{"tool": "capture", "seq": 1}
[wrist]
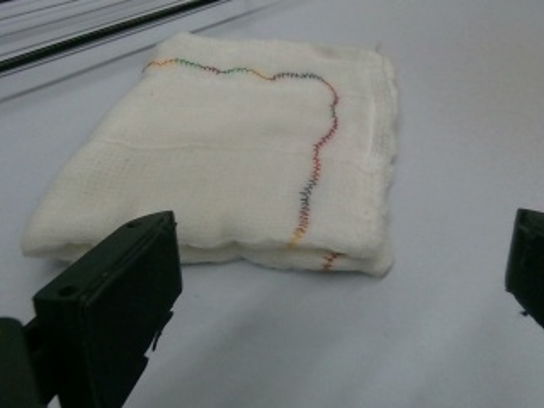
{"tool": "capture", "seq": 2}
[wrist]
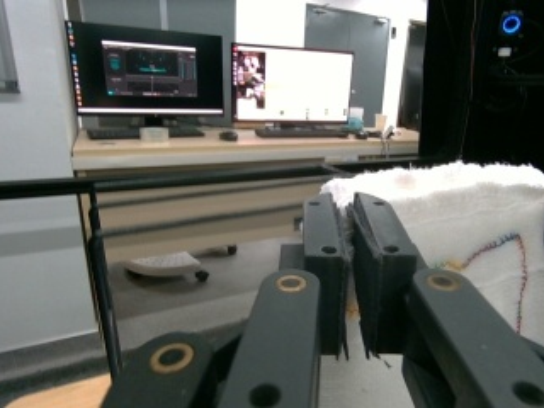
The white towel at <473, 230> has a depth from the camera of 13.2 centimetres.
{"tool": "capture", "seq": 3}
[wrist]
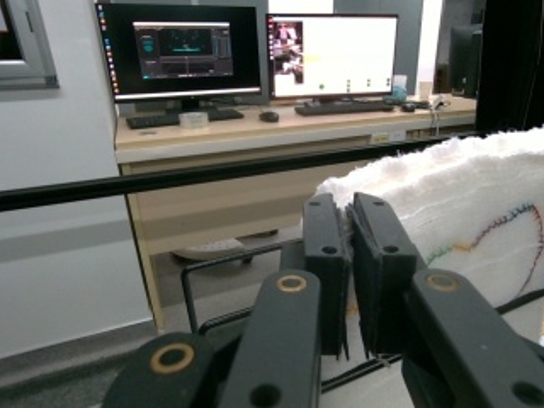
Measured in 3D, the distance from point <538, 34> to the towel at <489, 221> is 139.8 centimetres.
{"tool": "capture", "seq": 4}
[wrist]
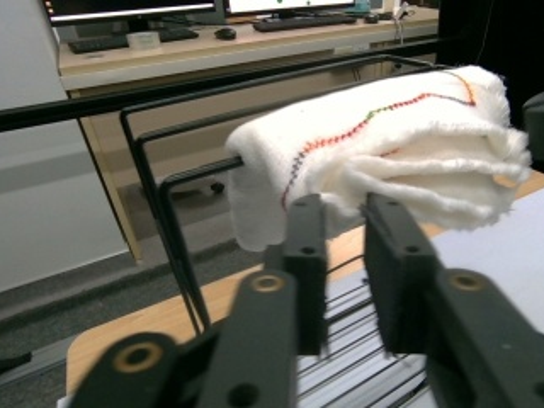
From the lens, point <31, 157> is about 116.0 centimetres away.
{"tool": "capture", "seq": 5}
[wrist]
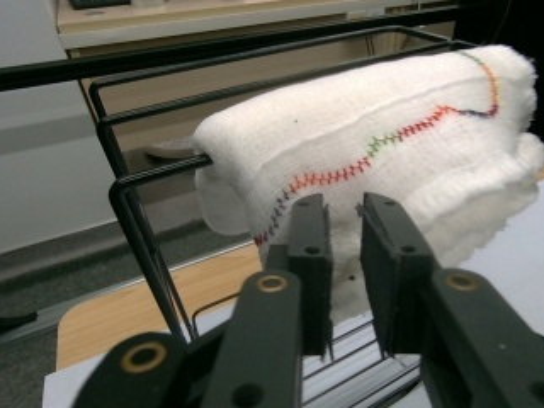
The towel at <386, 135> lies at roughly 11.7 centimetres from the camera.
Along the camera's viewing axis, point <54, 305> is 122.8 centimetres out.
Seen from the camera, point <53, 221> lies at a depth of 133.1 centimetres.
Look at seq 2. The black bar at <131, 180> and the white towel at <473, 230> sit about 98.0 centimetres from each other.
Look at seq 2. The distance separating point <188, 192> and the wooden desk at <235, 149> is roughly 24.4 centimetres.
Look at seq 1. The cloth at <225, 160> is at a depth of 16.2 centimetres.
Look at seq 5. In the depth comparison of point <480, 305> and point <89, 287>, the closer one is point <480, 305>.
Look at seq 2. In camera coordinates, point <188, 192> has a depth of 142.2 centimetres.
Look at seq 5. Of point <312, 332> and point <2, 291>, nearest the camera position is point <312, 332>.
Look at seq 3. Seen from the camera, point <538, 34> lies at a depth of 112.9 centimetres.
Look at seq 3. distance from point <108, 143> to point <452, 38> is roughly 211.0 centimetres
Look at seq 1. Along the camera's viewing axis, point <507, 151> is 19.5 centimetres out.
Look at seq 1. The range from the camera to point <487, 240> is 16.1 centimetres.
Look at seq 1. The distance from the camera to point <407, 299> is 14.4 centimetres.
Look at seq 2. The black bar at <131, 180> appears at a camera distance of 100.4 centimetres.
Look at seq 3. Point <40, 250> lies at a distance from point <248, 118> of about 84.2 centimetres.
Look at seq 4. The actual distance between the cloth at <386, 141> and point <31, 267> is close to 147.3 centimetres.
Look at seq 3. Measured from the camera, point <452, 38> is 220.0 centimetres away.
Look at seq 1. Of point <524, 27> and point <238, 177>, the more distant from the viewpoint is point <524, 27>.
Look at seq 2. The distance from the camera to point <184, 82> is 166.2 centimetres.
